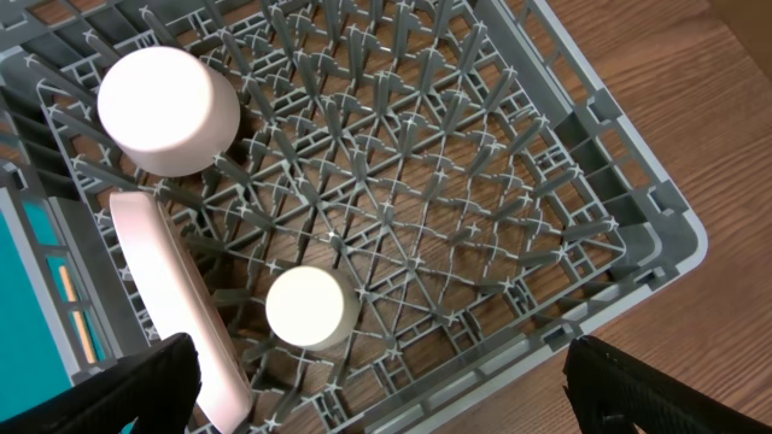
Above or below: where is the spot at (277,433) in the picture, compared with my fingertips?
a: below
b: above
a
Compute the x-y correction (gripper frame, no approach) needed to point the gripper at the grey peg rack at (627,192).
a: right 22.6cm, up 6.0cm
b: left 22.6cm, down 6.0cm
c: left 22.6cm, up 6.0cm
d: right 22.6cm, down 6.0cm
d
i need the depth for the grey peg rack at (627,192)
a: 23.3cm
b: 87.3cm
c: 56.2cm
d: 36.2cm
d
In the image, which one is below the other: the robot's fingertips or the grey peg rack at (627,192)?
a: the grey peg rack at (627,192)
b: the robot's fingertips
b
